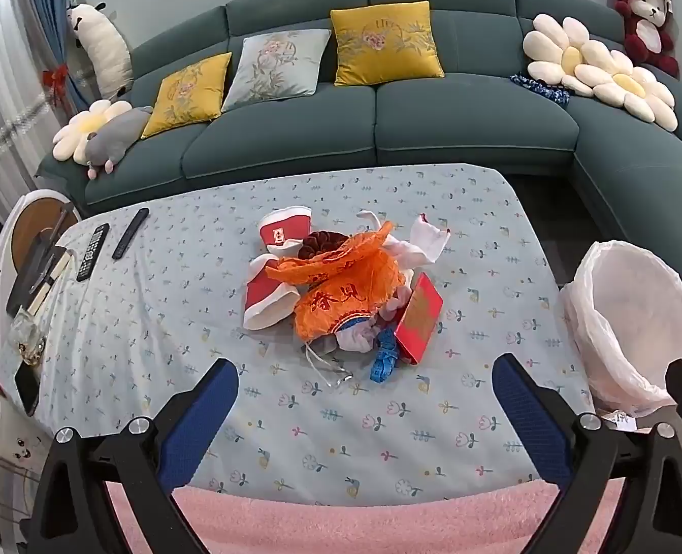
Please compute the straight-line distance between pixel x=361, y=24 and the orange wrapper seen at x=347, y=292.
120.4 centimeters
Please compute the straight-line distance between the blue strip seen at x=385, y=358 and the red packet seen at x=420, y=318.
5.9 centimeters
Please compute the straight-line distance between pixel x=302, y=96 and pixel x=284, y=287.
95.5 centimeters
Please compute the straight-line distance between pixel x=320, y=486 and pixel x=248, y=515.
8.0 centimeters
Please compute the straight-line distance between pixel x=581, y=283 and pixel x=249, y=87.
127.4 centimeters
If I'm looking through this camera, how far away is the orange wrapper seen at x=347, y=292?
34.7 centimeters
